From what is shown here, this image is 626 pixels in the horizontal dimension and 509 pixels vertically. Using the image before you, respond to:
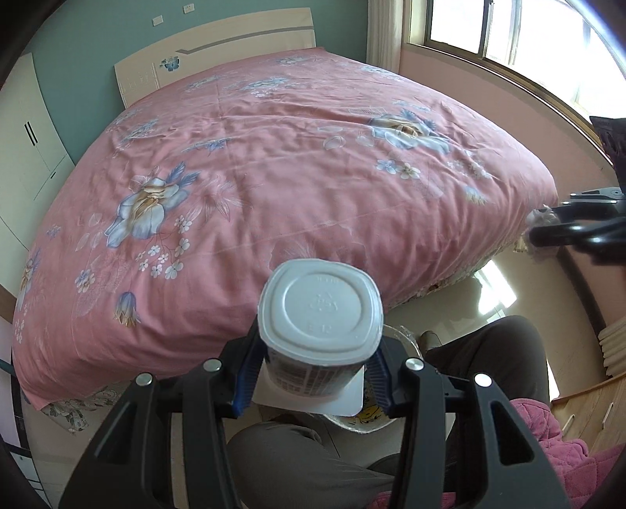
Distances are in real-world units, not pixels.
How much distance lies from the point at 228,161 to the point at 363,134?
297mm

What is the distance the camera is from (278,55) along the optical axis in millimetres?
1405

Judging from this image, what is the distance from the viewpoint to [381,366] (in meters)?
0.078

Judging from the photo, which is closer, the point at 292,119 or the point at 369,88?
the point at 292,119

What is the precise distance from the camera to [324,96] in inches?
25.54

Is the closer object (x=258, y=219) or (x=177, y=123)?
(x=258, y=219)

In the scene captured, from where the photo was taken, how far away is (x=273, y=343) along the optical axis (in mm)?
73

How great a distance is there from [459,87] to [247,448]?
2.022m

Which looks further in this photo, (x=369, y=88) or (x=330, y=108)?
(x=369, y=88)

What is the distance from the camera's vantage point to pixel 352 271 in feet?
0.317

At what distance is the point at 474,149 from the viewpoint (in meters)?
0.465

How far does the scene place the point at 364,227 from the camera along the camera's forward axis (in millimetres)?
333

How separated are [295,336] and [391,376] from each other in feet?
0.118

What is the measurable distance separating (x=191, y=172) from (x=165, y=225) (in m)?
0.161

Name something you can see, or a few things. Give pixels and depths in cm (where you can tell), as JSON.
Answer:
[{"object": "bin", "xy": [403, 337]}, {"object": "window", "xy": [509, 39]}, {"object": "white plastic yogurt cup", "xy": [319, 313], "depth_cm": 8.2}]

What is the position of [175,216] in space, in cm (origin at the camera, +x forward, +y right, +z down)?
(35.5, -24.0, -7.5)

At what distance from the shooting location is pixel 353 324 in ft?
0.267

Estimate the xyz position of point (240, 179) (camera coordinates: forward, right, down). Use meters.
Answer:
(0.403, -0.136, -0.146)
